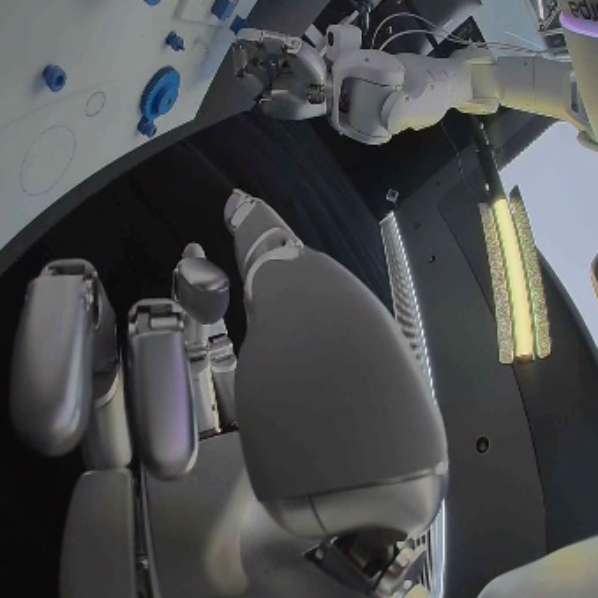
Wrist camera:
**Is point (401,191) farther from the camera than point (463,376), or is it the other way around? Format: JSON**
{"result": "point (401,191)"}

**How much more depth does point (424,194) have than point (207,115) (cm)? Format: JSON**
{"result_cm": 230}

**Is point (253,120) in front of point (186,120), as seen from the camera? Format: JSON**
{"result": false}

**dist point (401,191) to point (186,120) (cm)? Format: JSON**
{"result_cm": 320}

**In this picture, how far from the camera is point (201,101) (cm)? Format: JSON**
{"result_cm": 36}

